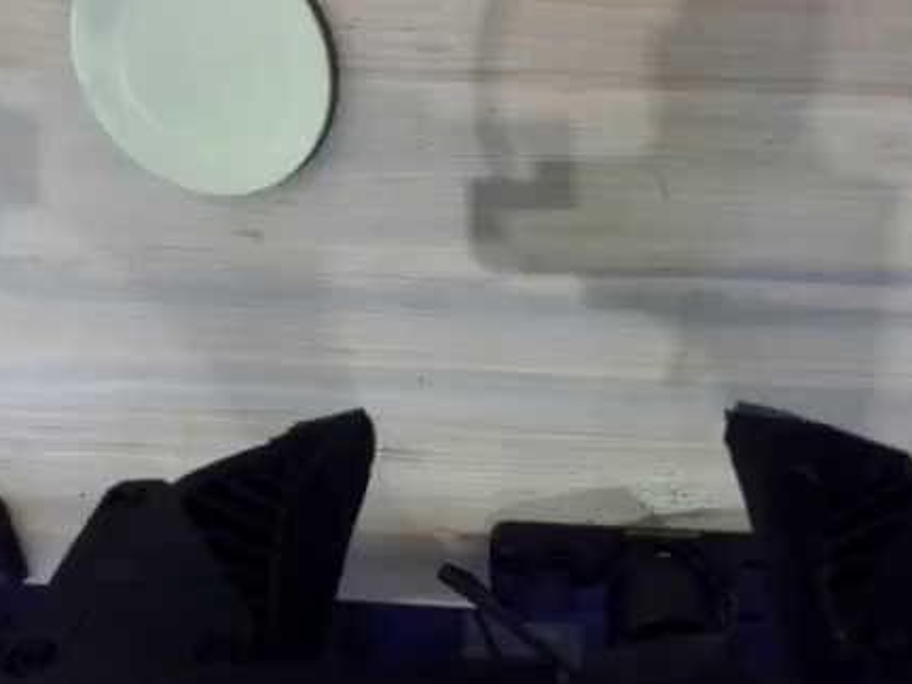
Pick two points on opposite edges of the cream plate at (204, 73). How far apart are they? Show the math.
Actual size ≈ 11.4 cm
Edge pixels: (87, 97), (333, 97)
Apparent size = 333 − 87 = 246 px
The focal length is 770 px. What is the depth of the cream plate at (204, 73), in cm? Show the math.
Depth = focal length × actual size / apparent size = 770 × 11.4 / 246 = 35.7 cm
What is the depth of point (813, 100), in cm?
34.2
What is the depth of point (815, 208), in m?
0.363
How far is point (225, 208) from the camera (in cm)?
37.8
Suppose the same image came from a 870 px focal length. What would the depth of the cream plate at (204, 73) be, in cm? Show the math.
Depth = focal length × actual size / apparent size = 870 × 11.4 / 246 = 40.3 cm
